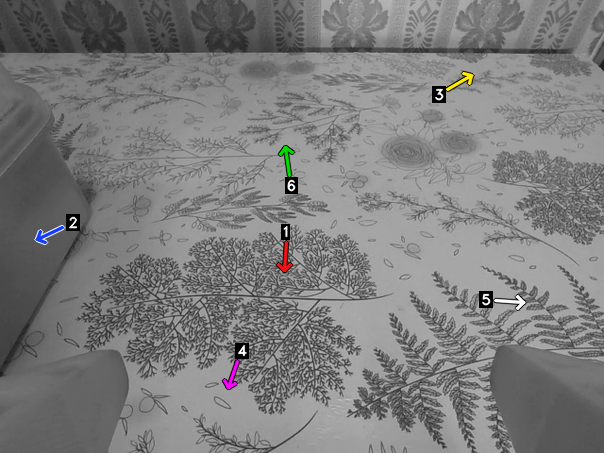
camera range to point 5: 8 inches.
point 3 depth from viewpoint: 14 inches.
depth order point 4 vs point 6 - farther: Point 6.
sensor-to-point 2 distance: 7 inches.
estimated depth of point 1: 8 inches.
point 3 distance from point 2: 15 inches.
